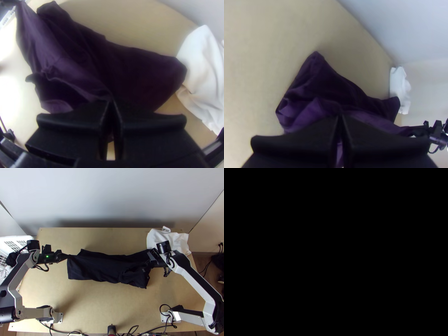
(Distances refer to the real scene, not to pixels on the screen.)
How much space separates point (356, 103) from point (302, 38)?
0.662ft

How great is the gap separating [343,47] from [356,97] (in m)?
0.144

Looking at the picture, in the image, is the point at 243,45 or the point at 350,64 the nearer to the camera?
the point at 243,45

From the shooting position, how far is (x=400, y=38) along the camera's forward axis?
30.50 inches

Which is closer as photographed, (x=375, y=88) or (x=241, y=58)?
(x=241, y=58)

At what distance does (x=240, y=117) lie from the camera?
5.62 inches

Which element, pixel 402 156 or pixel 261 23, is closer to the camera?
pixel 402 156

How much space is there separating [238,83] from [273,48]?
8.3 centimetres

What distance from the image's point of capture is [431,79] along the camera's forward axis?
1.410 m

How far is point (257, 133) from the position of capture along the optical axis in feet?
0.522

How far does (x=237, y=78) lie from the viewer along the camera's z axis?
0.480ft

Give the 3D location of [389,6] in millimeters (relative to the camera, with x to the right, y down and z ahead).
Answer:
(267, -394, 524)

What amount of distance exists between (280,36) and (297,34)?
37 mm

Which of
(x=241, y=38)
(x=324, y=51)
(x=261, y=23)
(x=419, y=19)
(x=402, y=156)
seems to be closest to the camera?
(x=402, y=156)

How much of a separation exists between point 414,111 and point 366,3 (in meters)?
1.807

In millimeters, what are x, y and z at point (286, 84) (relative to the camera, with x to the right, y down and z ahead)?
(-86, 1, 211)

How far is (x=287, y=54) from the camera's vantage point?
0.217 metres

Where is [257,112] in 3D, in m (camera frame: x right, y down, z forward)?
(-0.119, 0.043, 0.167)

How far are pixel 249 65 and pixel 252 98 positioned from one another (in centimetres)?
5.0

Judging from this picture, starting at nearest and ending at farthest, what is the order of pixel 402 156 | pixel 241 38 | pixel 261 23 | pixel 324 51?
pixel 402 156 < pixel 241 38 < pixel 261 23 < pixel 324 51

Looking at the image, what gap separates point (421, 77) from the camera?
4.573ft

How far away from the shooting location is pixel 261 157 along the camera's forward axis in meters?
0.037

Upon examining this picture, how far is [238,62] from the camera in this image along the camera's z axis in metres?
0.148
